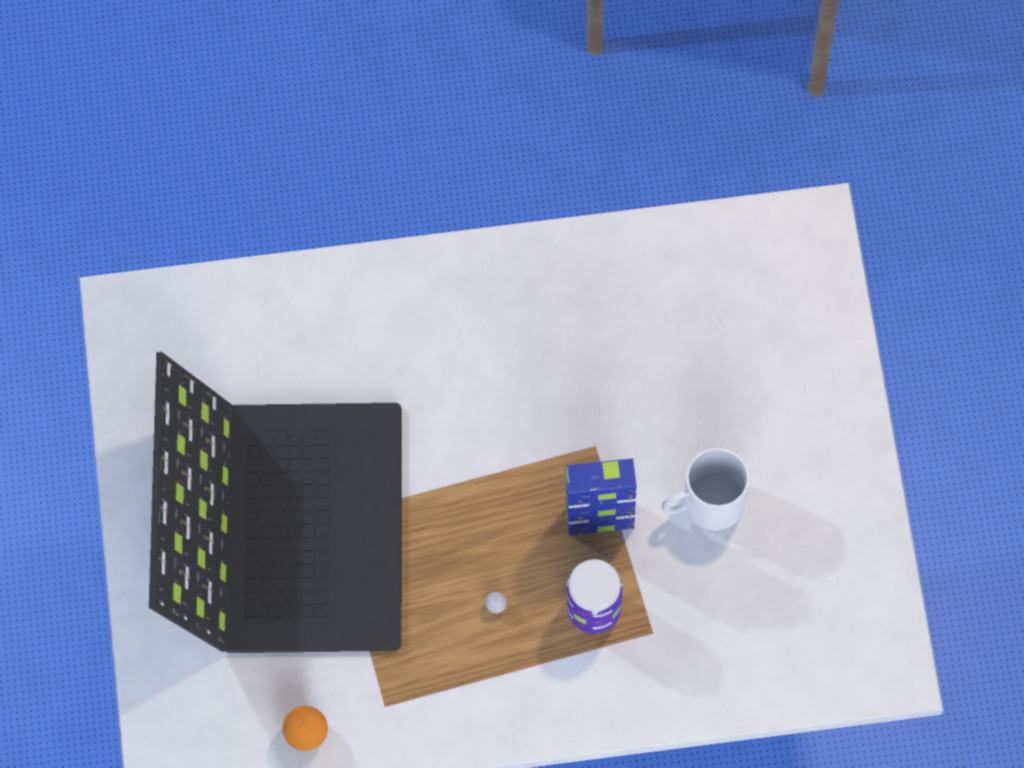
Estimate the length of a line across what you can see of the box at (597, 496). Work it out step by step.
Physical span ≈ 9.2 cm
Endpoints: (565, 500), (635, 493)
Span in pixels = sqrt((635 - 565)^2 + (500 - 493)^2) = 70 px
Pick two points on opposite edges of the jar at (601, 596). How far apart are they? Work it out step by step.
Physical span ≈ 7.1 cm
Endpoints: (567, 596), (621, 596)
Span in pixels = 621 - 567 = 54 px
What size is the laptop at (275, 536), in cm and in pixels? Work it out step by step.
Physical span ≈ 35.4 cm
Endpoints: (275, 404), (275, 652)
Span in pixels = 652 - 404 = 248 px
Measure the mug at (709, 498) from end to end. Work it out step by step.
Physical span ≈ 10.6 cm
Endpoints: (694, 521), (738, 456)
Span in pixels = sqrt((738 - 694)^2 + (521 - 456)^2) = 78 px
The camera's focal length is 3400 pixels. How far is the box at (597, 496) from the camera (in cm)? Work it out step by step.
Depth = focal length * physical span / span in pixels = 3400 * 9.2 / 70 = 446.9 cm
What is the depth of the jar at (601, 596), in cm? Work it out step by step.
Depth = focal length * physical span / span in pixels = 3400 * 7.1 / 54 = 447.0 cm
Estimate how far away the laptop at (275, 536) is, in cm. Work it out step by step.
Depth = focal length * physical span / span in pixels = 3400 * 35.4 / 248 = 485.3 cm
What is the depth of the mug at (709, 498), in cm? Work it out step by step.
Depth = focal length * physical span / span in pixels = 3400 * 10.6 / 78 = 462.1 cm
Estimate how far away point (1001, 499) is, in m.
5.456
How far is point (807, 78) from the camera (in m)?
5.728
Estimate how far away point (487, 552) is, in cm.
462.6
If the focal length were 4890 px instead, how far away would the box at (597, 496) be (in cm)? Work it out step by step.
Depth = focal length * physical span / span in pixels = 4890 * 9.2 / 70 = 642.7 cm
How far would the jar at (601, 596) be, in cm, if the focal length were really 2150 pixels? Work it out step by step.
Depth = focal length * physical span / span in pixels = 2150 * 7.1 / 54 = 282.7 cm
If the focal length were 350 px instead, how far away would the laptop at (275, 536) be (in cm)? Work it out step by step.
Depth = focal length * physical span / span in pixels = 350 * 35.4 / 248 = 50.0 cm
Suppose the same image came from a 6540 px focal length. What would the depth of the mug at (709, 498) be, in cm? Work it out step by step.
Depth = focal length * physical span / span in pixels = 6540 * 10.6 / 78 = 888.8 cm
